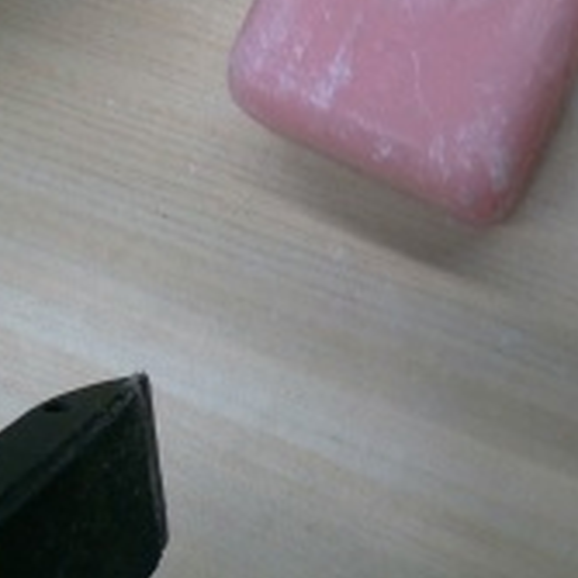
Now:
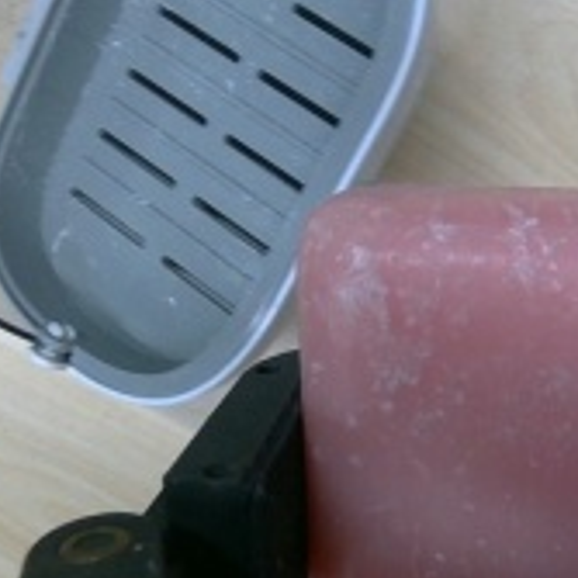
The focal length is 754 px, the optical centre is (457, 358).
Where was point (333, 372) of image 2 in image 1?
moved
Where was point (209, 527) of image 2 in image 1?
on the gripper
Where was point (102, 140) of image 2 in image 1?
out of view
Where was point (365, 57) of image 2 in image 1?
out of view
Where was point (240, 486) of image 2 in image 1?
on the gripper
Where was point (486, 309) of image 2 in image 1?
moved
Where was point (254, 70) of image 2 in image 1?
out of view
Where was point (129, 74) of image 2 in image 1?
out of view
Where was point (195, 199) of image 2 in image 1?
out of view
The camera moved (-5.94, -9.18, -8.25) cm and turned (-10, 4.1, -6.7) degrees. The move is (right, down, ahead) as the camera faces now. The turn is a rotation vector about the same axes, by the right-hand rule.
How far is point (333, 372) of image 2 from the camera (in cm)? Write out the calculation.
In image 1: it moved, so can't triangulate
Estimated depth ≈ 7.8 cm
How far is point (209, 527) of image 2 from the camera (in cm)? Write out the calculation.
In image 1: it moves with the camera, so can't triangulate
Estimated depth ≈ 7.1 cm
